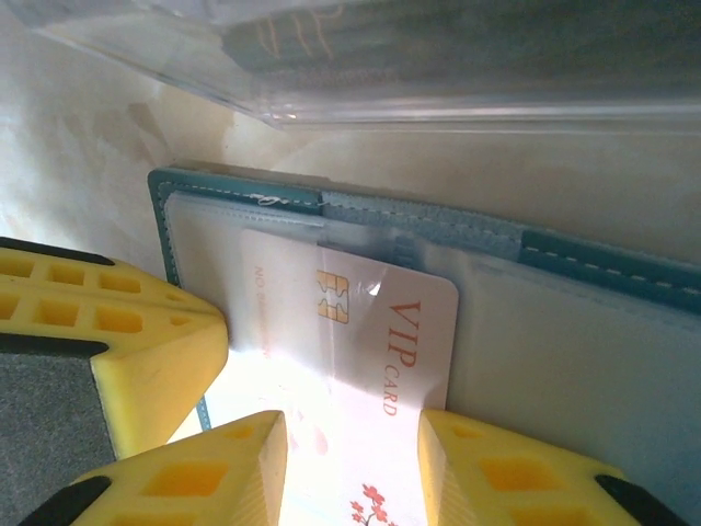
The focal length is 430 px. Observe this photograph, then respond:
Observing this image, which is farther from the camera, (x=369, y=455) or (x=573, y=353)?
(x=369, y=455)

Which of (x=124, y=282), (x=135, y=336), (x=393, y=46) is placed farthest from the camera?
(x=124, y=282)

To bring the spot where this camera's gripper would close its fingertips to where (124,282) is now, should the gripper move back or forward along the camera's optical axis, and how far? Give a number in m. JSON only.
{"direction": "forward", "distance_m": 0.023}

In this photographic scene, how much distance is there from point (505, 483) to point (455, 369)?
2.2 cm

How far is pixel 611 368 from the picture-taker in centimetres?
7.2

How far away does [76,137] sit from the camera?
0.137 meters

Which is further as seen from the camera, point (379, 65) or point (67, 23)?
point (67, 23)

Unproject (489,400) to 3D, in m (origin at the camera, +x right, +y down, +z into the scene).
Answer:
(0.028, 0.026, 0.086)

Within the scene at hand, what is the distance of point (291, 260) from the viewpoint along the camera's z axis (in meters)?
0.097

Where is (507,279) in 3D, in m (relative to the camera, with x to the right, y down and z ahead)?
(0.028, 0.002, 0.076)

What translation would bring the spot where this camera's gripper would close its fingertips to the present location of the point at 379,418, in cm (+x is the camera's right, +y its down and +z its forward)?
(0.6, 0.0, 0.7)

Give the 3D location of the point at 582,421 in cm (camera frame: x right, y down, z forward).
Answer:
(4.2, 2.8, 7.8)

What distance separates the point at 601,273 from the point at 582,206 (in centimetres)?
1.1

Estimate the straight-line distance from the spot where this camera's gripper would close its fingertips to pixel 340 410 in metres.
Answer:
0.013

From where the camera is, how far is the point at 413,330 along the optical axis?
0.088m

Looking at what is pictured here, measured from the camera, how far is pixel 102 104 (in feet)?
0.405

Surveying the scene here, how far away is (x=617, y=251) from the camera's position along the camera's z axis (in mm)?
67

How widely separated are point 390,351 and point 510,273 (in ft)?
0.100

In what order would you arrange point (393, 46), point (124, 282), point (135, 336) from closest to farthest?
1. point (393, 46)
2. point (135, 336)
3. point (124, 282)

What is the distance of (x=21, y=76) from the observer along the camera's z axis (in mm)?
140

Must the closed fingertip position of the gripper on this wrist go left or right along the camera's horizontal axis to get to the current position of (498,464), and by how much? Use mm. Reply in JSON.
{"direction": "right", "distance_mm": 24}

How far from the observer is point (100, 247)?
156mm

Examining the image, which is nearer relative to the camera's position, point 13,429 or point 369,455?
point 13,429

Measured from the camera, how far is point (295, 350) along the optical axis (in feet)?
0.351

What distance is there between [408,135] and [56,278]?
3.72 inches

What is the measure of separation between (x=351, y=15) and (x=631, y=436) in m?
0.088

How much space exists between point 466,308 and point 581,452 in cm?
3.4
